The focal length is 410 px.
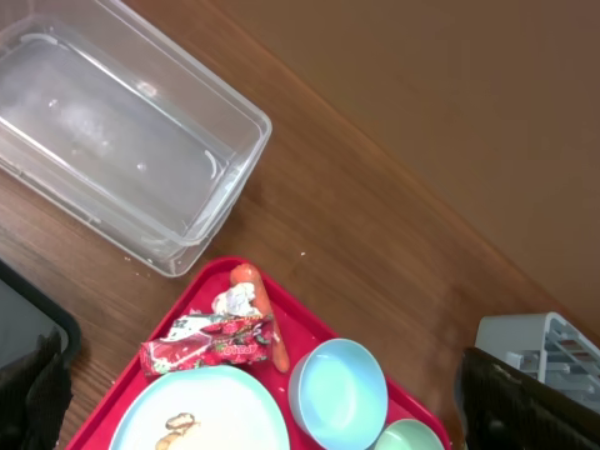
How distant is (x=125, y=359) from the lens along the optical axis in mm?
387

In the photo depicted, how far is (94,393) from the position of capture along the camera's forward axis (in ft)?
1.192

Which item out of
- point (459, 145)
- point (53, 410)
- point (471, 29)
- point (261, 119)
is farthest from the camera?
point (459, 145)

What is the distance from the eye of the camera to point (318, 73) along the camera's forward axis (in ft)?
2.105

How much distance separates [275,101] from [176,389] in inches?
16.54

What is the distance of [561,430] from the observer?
66 millimetres

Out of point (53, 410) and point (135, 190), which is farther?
point (135, 190)

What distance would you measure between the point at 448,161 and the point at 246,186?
339mm

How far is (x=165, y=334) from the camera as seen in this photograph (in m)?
0.411

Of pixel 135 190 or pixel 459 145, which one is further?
pixel 459 145

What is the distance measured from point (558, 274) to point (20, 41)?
0.891 meters

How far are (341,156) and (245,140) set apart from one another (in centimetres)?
20.4

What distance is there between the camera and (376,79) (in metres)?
0.614

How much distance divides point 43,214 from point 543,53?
597 mm

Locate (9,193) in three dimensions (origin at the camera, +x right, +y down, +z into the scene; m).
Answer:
(-0.293, -0.032, 0.382)

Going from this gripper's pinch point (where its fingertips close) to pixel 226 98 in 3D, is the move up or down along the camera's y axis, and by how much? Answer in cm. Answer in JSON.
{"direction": "up", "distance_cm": 17.4}

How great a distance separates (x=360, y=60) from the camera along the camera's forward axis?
60.2cm

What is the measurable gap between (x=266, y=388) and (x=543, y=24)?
1.702 feet

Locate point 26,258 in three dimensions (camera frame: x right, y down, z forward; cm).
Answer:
(-26.7, 3.2, 37.2)

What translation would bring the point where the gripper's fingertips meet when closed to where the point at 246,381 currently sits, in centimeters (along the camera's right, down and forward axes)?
(-4.7, 13.2, 33.0)

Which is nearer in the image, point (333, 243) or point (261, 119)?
point (261, 119)

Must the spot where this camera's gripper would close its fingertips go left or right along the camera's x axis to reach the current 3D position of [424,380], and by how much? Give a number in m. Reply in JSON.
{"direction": "right", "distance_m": 0.180}

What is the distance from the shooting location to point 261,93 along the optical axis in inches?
23.75

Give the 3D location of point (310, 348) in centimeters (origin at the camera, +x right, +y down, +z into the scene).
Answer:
(1.2, 15.0, 49.8)

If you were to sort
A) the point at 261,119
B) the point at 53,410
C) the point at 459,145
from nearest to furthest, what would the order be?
the point at 53,410, the point at 261,119, the point at 459,145

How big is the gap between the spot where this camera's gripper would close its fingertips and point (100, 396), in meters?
0.349

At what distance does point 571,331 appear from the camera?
61.2cm
